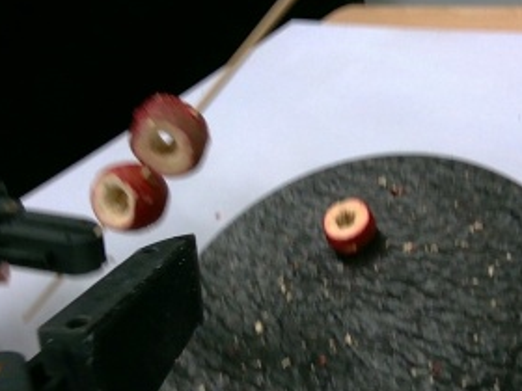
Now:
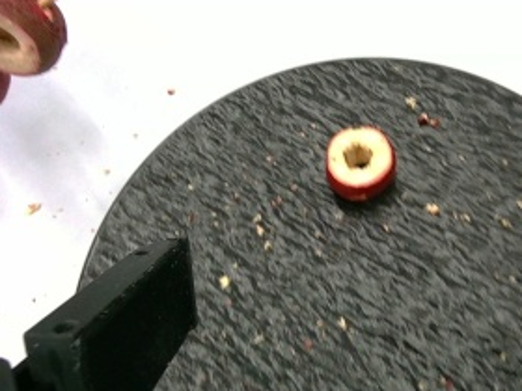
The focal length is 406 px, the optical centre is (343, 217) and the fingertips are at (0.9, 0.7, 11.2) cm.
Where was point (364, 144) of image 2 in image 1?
[348, 208]
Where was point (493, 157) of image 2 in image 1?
[447, 202]
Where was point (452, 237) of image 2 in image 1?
[425, 263]
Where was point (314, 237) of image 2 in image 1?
[323, 284]
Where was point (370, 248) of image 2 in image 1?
[365, 283]
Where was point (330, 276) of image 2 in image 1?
[337, 308]
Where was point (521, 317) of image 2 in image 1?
[485, 307]
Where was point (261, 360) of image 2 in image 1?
[288, 378]
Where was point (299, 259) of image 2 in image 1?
[313, 302]
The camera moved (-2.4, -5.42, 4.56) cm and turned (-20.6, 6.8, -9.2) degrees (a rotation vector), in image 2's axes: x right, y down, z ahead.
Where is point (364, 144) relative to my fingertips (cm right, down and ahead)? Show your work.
In image 1: (348, 208)
Lens distortion: small
Corrected for the turn = (348, 208) rotated by (20.6, -6.8, 9.2) degrees = (312, 51)
Parallax in y = 51 - 144 = -93 px
Pixels from centre = 51 - 217 = -166 px
Depth = (focal length × move down - pixels from centre × move ahead) / parallax = (406 × (-5.42) - (-166) × 4.56) / (-93) = (-2200.52 - (-756.96)) / (-93) = -1443.56 / (-93) = 15.5 cm
Right of the camera = (x - centre x) × depth / focal length = (364 - 343) × 15.5 / 406 = 0.8 cm
Down from the camera = (y - centre y) × depth / focal length = (144 - 217) × 15.5 / 406 = -2.8 cm
Offset = (right, down, depth) - fingertips = (0.8, -2.8, 15.5) - (0.9, 0.7, 11.2) = (-0.1, -3.5, 4.3) cm
Between the fingers? no
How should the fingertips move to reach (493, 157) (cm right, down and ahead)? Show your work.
In image 1: (447, 202)
Lens distortion: small
Corrected for the turn = (447, 202) rotated by (20.6, -6.8, 9.2) degrees = (416, 64)
Parallax in y = 64 - 157 = -93 px
Pixels from centre = 64 - 217 = -153 px
Depth = (focal length × move down - pixels from centre × move ahead) / parallax = (406 × (-5.42) - (-153) × 4.56) / (-93) = (-2200.52 - (-697.68)) / (-93) = -1502.84 / (-93) = 16.2 cm
Right of the camera = (x - centre x) × depth / focal length = (493 - 343) × 16.2 / 406 = 6.0 cm
Down from the camera = (y - centre y) × depth / focal length = (157 - 217) × 16.2 / 406 = -2.4 cm
Offset = (right, down, depth) - fingertips = (6.0, -2.4, 16.2) - (0.9, 0.7, 11.2) = (5.1, -3.1, 5.0) cm
Between the fingers? no
